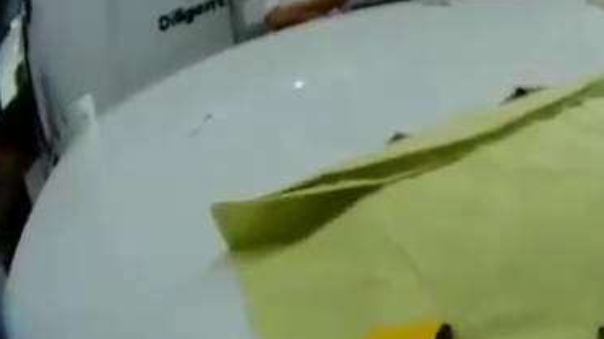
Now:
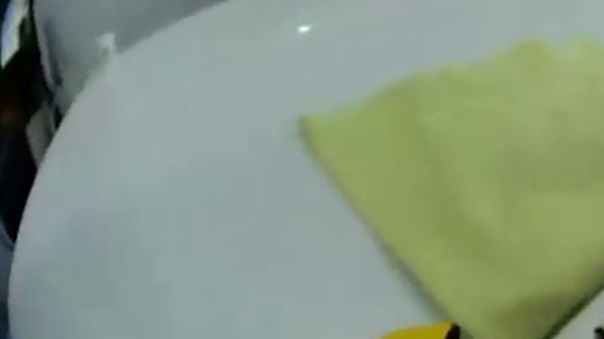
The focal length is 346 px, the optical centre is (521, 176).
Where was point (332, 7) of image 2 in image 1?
[299, 68]
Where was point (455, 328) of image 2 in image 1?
on the gripper
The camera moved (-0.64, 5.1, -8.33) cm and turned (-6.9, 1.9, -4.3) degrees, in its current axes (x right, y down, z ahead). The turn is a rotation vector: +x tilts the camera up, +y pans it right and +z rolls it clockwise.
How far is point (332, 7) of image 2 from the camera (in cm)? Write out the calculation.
Match in image 1: (299, 68)
Lens distortion: too large to triangulate
Depth by eye ≈ 45.4 cm
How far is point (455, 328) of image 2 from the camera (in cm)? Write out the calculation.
Match in image 1: it moves with the camera, so can't triangulate
Depth by eye ≈ 10.5 cm
